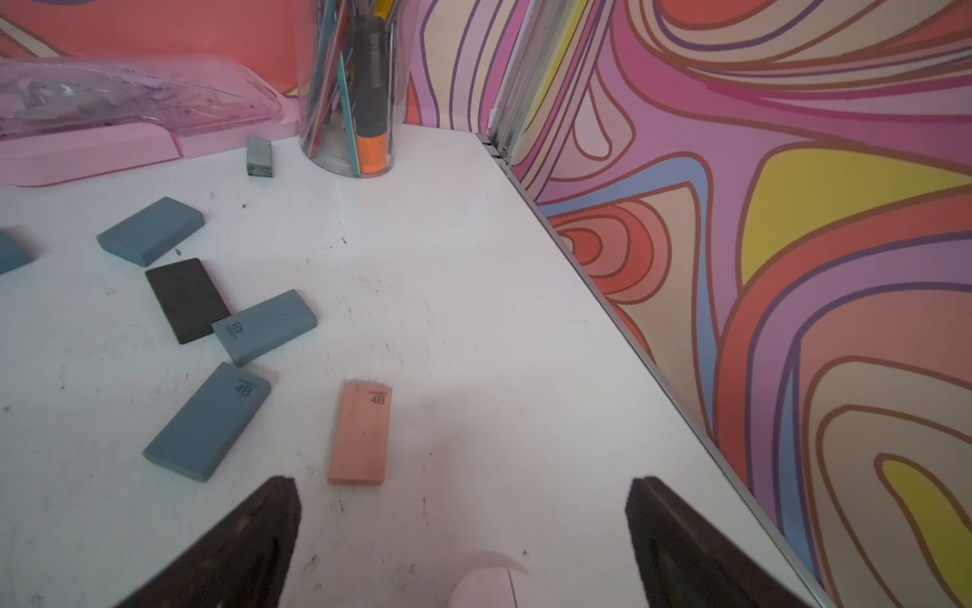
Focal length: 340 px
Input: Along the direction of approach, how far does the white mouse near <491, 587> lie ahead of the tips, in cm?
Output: 2.2 centimeters
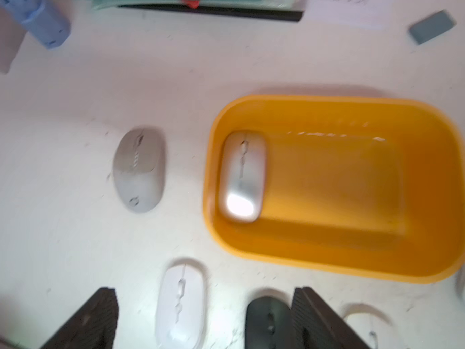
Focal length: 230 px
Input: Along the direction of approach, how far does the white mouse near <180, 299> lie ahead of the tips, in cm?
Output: 12.0 centimeters
